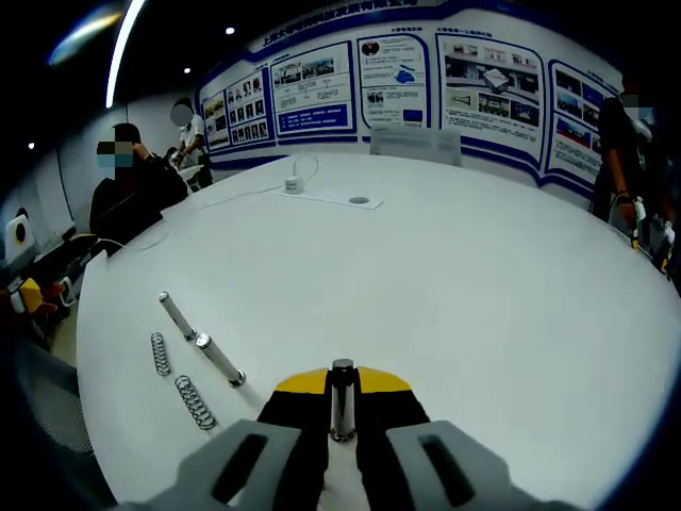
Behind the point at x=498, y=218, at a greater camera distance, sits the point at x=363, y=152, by 174 cm.
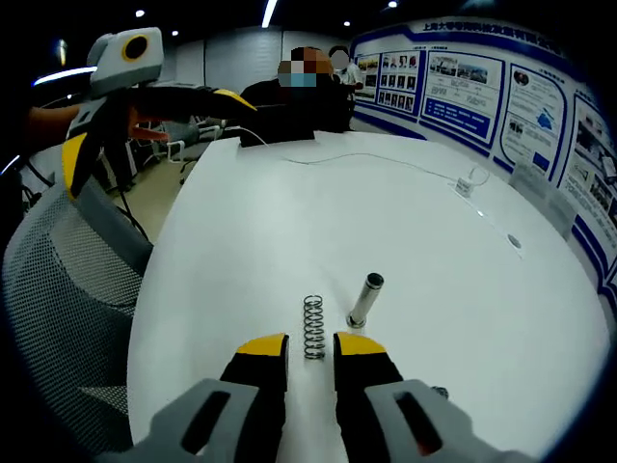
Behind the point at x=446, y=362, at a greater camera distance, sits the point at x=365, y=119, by 334 cm.
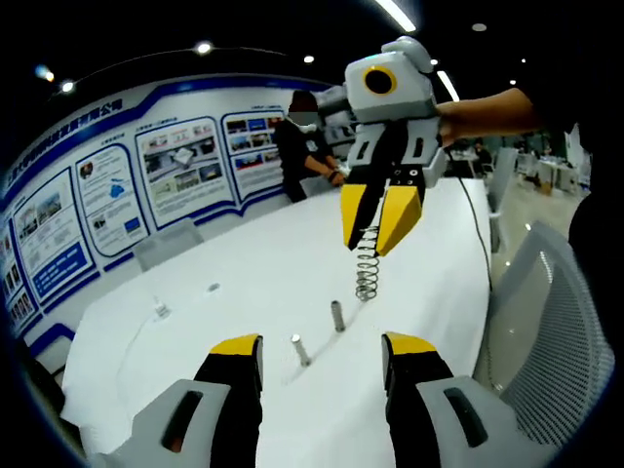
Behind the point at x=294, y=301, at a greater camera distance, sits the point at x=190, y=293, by 10 cm.
